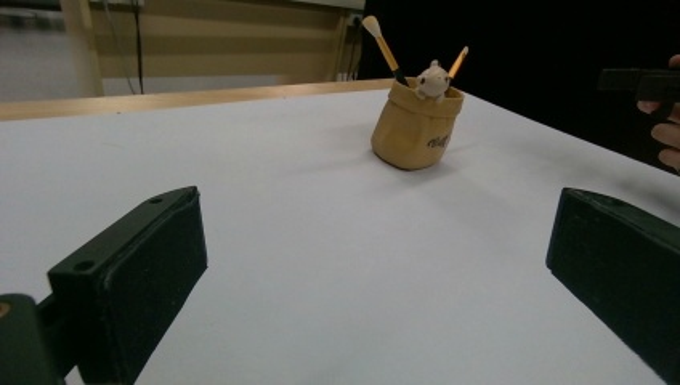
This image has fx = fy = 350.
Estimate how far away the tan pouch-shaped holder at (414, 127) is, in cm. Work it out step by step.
Actual span ≈ 7.3 cm
Edges: (398, 168), (426, 98)
Span in the image = √((426 − 398)² + (168 − 98)²) = 75 px
Depth = focal length × actual span / span in the image = 350 × 7.3 / 75 = 34.1 cm
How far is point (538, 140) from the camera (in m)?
0.52
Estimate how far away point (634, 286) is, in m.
0.08
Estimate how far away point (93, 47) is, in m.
1.25
